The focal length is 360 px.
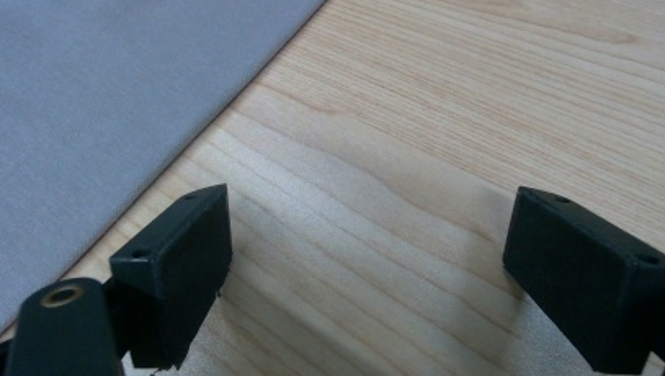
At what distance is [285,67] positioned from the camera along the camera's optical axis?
139 millimetres

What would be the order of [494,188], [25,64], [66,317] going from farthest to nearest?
1. [25,64]
2. [494,188]
3. [66,317]

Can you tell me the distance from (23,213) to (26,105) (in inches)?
1.84

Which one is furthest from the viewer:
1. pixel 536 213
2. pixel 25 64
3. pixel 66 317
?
pixel 25 64

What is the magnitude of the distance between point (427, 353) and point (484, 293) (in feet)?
0.077

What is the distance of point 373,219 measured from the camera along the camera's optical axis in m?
0.109

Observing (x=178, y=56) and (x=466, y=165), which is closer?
(x=466, y=165)

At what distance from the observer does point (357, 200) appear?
11.2 centimetres

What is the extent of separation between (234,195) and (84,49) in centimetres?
9.7

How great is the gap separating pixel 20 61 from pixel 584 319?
0.203 m

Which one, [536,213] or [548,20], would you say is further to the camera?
[548,20]

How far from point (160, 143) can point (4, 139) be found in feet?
0.185

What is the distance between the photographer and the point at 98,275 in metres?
0.102

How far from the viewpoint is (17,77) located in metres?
0.138

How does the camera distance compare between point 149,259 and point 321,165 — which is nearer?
point 149,259

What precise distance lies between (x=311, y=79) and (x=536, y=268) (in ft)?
0.323

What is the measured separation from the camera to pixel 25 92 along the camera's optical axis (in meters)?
0.134

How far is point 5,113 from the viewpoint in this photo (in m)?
0.130

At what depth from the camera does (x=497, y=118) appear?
126 millimetres

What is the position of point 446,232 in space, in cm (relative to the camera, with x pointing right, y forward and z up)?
(3.4, 10.7, -1.4)

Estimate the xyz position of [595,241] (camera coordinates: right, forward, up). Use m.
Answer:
(0.047, 0.063, -0.010)

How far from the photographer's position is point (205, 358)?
91 millimetres

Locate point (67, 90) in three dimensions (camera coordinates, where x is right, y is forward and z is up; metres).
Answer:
(-0.101, 0.135, 0.037)
